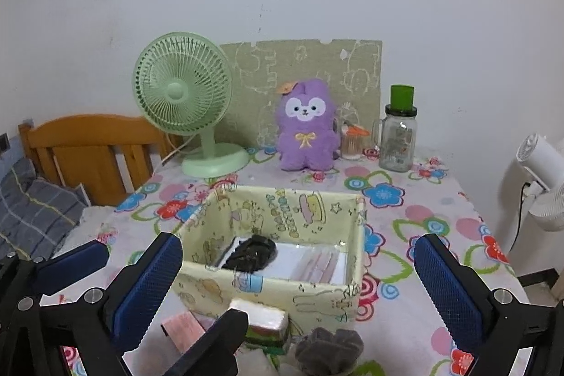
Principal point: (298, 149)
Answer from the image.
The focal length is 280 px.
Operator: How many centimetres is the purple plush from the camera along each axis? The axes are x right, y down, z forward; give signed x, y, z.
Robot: (2.4, -2.8, 60.1)
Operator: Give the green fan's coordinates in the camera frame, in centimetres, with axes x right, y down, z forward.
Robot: (-21.7, -14.5, 48.4)
